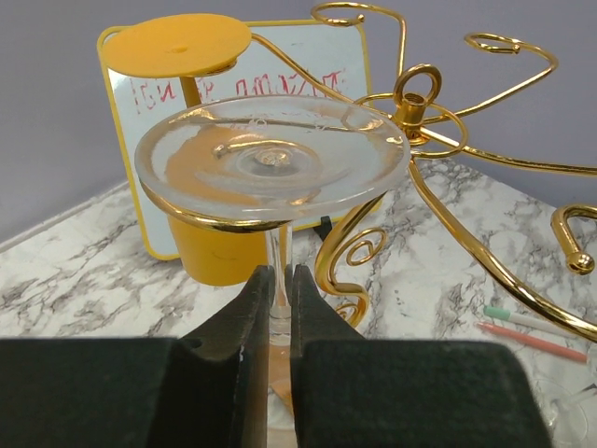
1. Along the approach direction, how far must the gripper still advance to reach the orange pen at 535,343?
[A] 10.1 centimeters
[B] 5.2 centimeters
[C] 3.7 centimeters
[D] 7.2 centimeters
[A] 10.1 centimeters
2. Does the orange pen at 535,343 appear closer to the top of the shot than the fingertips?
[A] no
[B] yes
[A] no
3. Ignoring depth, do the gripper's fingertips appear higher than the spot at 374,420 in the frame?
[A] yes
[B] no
[A] yes
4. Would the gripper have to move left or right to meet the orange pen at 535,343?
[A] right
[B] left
[A] right
